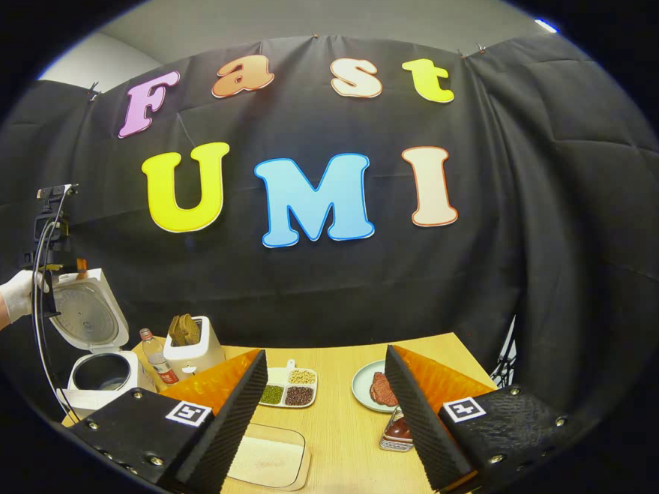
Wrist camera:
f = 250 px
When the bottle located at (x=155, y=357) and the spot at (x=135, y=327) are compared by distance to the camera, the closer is the bottle located at (x=155, y=357).
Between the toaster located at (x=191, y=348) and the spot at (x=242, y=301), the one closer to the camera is the toaster located at (x=191, y=348).
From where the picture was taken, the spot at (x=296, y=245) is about seventy-two centimetres away.
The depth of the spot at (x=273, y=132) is sixty-six centimetres.
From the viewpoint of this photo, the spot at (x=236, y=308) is seventy-three centimetres away.
